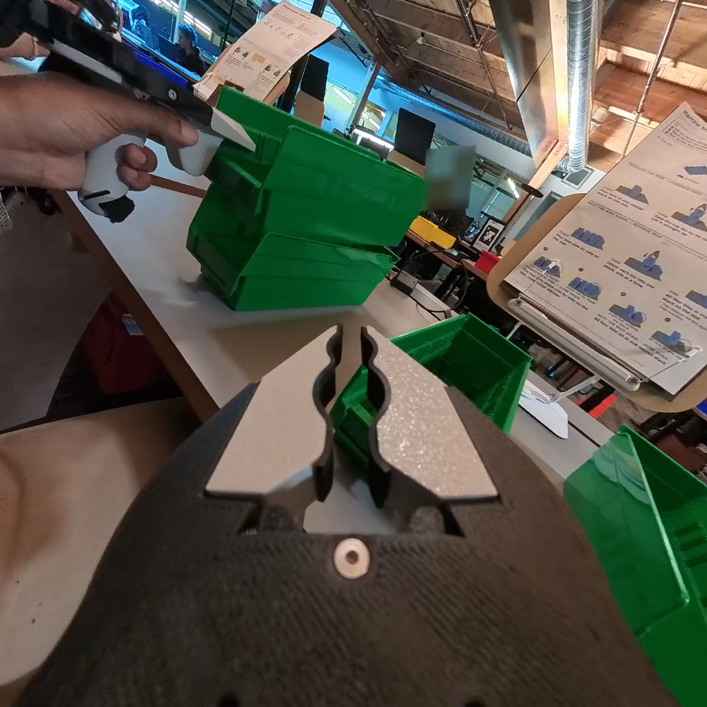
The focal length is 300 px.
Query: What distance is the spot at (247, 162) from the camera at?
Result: about 31.2 centimeters
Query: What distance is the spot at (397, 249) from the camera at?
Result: about 206.4 centimeters
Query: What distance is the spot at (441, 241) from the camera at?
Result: about 207.6 centimeters
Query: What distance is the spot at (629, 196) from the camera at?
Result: about 48.5 centimeters
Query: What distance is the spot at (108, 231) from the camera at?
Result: about 33.4 centimeters
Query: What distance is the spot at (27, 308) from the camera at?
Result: about 53.3 centimeters
